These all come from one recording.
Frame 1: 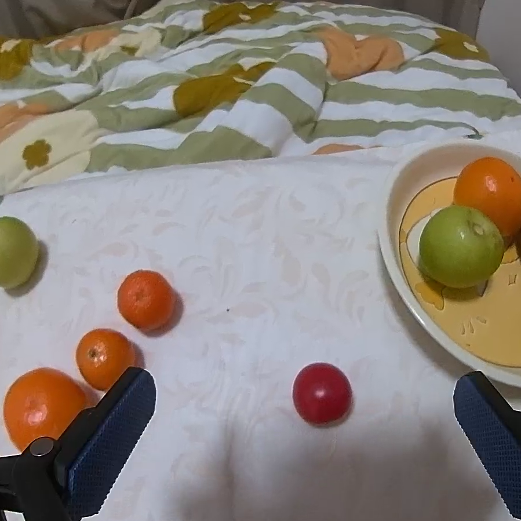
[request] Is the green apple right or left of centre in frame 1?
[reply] right
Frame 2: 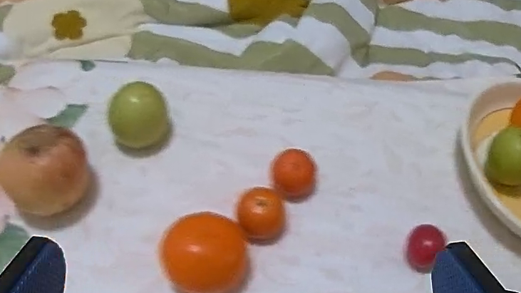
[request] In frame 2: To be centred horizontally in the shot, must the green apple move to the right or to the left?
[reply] right
